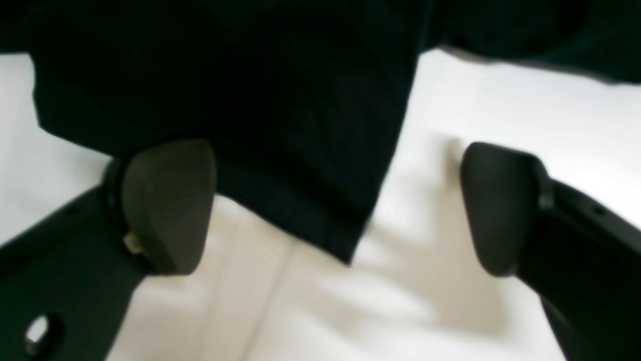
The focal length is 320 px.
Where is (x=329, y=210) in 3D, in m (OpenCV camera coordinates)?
(0.004, 0.012, 0.132)

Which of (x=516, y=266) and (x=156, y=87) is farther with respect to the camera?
(x=156, y=87)

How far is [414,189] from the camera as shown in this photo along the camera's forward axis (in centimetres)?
12.1

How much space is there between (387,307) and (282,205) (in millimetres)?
61

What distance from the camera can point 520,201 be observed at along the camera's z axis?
65 millimetres

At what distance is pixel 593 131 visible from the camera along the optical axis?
10.0cm

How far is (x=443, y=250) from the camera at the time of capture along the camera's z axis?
120mm

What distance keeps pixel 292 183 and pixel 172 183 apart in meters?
0.062

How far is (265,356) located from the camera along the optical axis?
15.3cm

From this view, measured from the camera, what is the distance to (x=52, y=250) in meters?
0.054

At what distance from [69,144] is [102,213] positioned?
0.484 feet

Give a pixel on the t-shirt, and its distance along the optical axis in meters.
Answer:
[311, 116], 0.127 meters

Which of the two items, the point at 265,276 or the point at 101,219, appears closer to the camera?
the point at 101,219

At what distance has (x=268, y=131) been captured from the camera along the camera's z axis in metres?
0.125

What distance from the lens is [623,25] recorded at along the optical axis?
93mm

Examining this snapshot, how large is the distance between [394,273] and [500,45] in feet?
0.302

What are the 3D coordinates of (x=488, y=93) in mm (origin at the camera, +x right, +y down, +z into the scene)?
(59, -30, 109)
